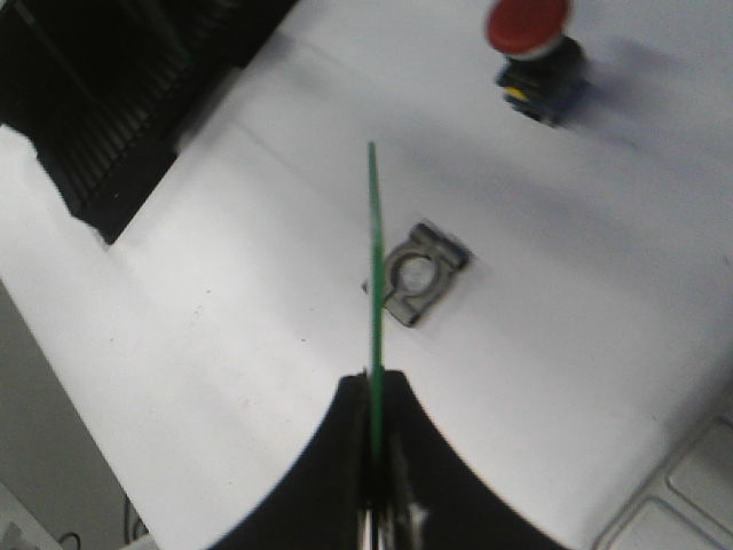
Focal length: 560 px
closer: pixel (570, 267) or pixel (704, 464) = pixel (704, 464)
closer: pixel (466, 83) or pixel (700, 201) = pixel (700, 201)
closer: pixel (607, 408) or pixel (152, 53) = pixel (607, 408)
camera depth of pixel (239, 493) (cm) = 34.4
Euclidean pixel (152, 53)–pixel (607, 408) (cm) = 41.9
